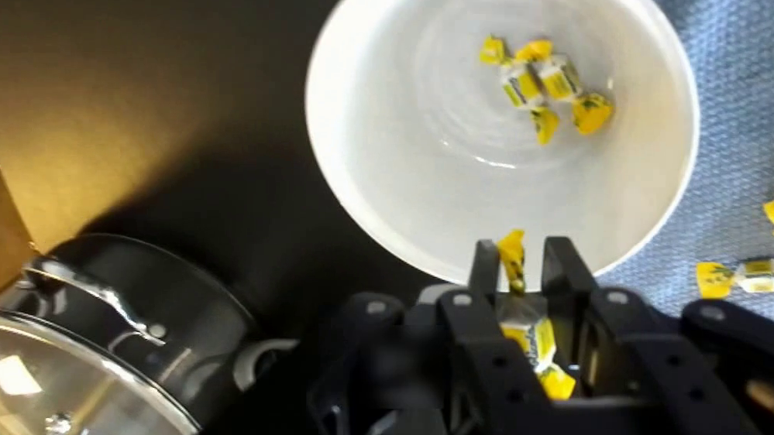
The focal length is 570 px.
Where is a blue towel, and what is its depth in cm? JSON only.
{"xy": [743, 47], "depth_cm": 25.5}
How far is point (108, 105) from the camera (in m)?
0.39
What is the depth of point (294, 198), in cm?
39.3
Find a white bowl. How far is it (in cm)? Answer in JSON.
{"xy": [417, 201], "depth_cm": 29.6}
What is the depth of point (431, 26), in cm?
27.5
